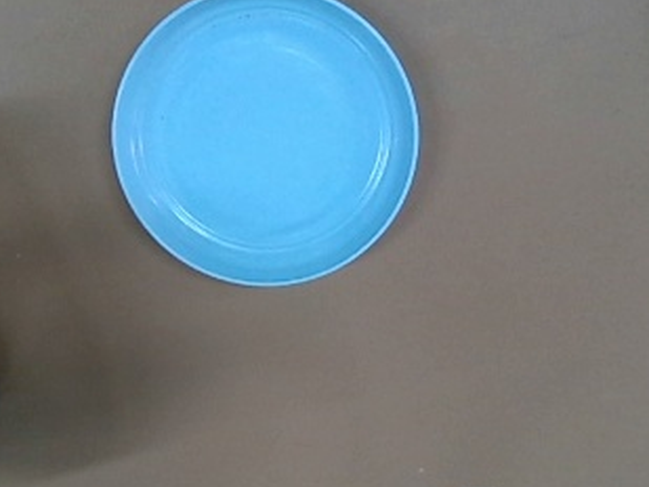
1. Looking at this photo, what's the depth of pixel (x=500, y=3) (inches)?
20.9
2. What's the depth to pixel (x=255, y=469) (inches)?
24.2
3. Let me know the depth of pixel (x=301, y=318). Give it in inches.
23.0
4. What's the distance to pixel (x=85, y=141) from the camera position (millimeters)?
541
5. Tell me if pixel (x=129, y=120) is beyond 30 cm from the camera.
yes
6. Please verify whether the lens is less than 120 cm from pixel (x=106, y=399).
yes
